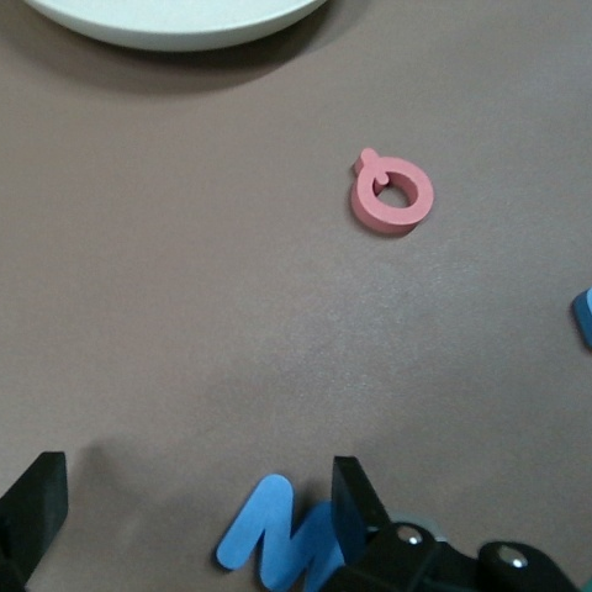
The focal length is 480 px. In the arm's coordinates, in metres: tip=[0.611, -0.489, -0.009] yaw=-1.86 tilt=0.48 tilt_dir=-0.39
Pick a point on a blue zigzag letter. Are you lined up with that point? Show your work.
Blue zigzag letter: at (265, 514)
Spot straight below the gripper: (199, 481)
Offset right in the picture: about 0.021 m
Offset up in the picture: about -0.010 m
Picture right, in the arm's axes = (cos(yaw), sin(yaw)) = (cos(-1.86), sin(-1.86)) = (-0.285, -0.958)
Picture up, in the arm's axes = (-sin(yaw), cos(yaw)) = (0.958, -0.285)
Move = offset right * picture right + offset up * picture up = 0.021 * (-0.285, -0.958) + (-0.010) * (0.958, -0.285) = (-0.016, -0.017) m
Goal = tip + move = (0.611, -0.489) + (-0.016, -0.017) = (0.595, -0.506) m
Distance to move = sqrt((-0.016)^2 + (-0.017)^2) = 0.023 m
Lined up (within 0.02 m)? 0.023 >= 0.02, so no
